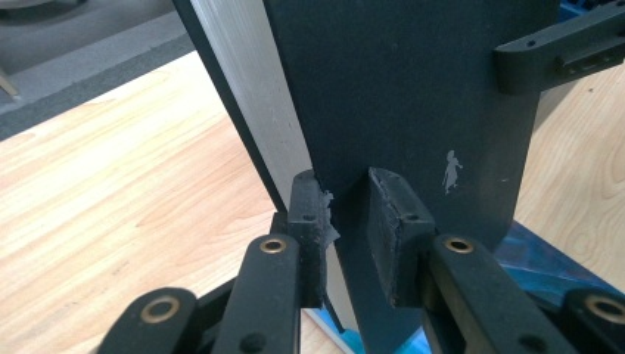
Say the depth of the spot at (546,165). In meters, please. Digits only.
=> 0.34
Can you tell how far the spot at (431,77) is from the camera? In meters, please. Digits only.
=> 0.10
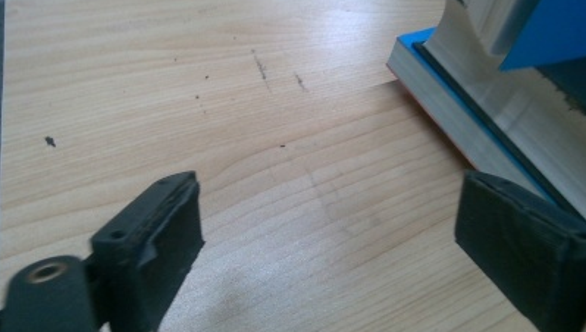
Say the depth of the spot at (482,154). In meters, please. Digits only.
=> 0.16
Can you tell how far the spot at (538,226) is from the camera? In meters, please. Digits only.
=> 0.07
